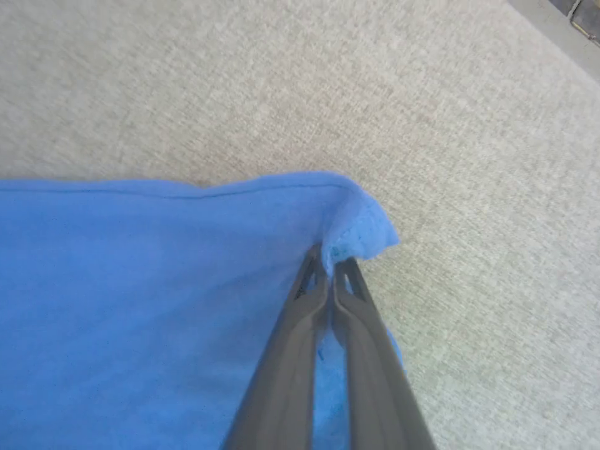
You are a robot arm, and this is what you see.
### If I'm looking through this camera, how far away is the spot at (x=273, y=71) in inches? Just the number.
4.5

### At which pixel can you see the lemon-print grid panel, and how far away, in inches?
Not found.

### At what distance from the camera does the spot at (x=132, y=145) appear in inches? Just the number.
4.4

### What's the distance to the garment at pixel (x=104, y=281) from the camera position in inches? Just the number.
4.0

